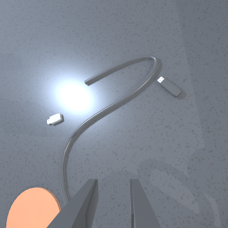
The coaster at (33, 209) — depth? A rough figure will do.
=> 10 in, roughly.
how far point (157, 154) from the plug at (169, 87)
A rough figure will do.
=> Approximately 4 in.
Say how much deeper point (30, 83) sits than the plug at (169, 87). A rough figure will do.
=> Point (30, 83) is 4 in farther back.
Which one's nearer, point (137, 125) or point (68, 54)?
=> Point (137, 125).
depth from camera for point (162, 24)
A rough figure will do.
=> It's 10 in away.
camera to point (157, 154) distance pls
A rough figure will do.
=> 8 in.
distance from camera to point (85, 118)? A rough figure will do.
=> Estimated at 10 in.
